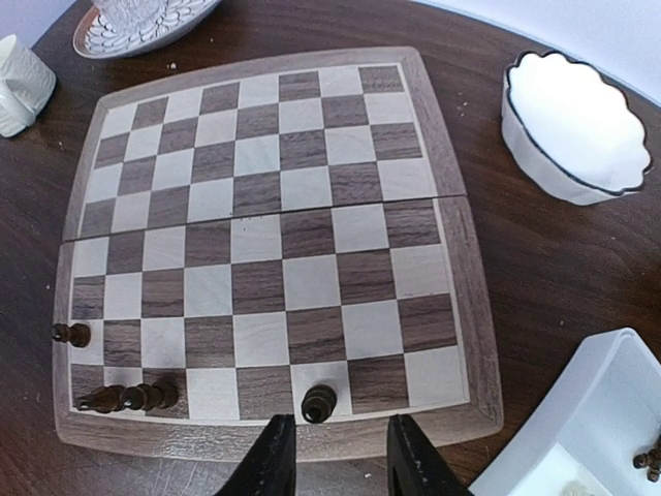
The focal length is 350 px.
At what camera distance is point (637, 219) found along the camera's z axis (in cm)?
22.6

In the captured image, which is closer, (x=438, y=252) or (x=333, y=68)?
(x=438, y=252)

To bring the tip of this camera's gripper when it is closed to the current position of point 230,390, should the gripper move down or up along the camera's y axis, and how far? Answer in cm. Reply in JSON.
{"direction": "down", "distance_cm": 2.5}

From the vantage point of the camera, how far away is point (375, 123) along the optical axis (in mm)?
227

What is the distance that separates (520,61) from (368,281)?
213mm

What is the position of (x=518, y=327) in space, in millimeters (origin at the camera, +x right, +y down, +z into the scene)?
(120, 54, 204)

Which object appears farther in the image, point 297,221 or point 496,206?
point 496,206

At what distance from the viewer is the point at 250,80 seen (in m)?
0.246

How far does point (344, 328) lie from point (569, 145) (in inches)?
9.43

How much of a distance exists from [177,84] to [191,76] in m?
0.014

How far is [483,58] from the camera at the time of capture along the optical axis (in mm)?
283

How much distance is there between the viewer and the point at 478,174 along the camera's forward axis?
24.1 centimetres

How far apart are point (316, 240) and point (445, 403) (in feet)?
0.383

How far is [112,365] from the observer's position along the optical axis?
179 millimetres

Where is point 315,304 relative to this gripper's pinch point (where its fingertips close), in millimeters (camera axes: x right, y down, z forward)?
(-12, -22, 97)

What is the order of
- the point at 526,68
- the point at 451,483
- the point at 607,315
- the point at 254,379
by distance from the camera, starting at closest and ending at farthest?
the point at 451,483 < the point at 254,379 < the point at 607,315 < the point at 526,68

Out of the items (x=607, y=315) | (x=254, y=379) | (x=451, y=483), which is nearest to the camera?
(x=451, y=483)

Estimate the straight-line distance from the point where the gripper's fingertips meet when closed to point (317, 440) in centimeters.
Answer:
8.9

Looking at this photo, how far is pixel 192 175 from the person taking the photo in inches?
8.60

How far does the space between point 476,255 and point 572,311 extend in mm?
94

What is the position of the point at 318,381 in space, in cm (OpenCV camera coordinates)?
(-0.9, 7.2, 17.6)

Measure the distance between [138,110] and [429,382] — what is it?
290 mm

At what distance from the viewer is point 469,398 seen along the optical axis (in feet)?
0.556

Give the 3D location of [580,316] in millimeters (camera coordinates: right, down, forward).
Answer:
(175, 51, 204)

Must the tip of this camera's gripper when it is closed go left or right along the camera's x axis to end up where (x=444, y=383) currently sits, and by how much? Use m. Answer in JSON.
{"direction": "right", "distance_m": 0.057}

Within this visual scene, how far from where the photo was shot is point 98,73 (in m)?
0.301

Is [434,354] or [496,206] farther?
[496,206]
